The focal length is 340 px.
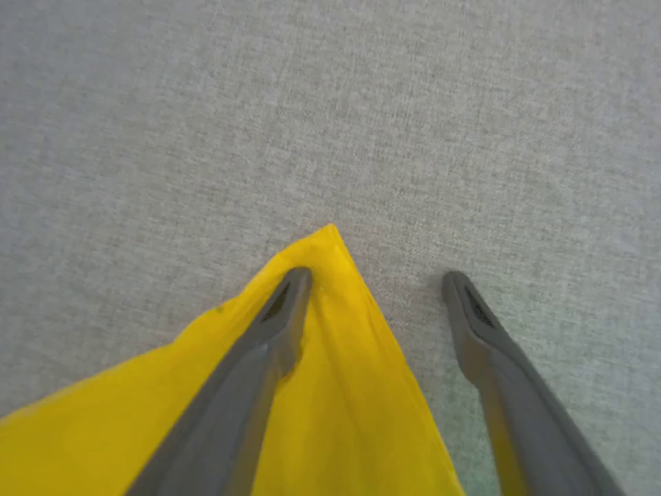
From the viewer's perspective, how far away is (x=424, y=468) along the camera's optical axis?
0.09m

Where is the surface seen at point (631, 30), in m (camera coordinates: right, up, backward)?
(0.106, 0.077, -0.106)

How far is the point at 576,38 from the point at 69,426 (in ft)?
0.65

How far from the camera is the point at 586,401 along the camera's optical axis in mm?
89

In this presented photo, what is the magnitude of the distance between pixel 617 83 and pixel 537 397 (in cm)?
10.9

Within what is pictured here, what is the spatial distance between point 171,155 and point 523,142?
109 mm

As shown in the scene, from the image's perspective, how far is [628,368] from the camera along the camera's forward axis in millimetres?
89

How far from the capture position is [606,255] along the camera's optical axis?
0.308ft

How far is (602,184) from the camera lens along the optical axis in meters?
0.10

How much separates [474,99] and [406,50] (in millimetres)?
28

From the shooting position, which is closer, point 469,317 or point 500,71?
point 469,317

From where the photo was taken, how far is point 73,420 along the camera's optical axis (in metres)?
0.10

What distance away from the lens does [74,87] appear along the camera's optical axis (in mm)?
115

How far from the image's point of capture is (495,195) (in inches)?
3.90

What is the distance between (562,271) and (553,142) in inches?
1.61

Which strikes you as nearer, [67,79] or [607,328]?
[607,328]

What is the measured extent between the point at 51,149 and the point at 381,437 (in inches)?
5.22

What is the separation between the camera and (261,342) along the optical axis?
0.08 metres

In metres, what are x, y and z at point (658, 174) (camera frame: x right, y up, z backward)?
(0.105, 0.024, -0.096)

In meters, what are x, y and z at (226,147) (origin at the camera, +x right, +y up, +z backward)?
(-0.032, 0.031, -0.107)

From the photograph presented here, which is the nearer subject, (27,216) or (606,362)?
(606,362)
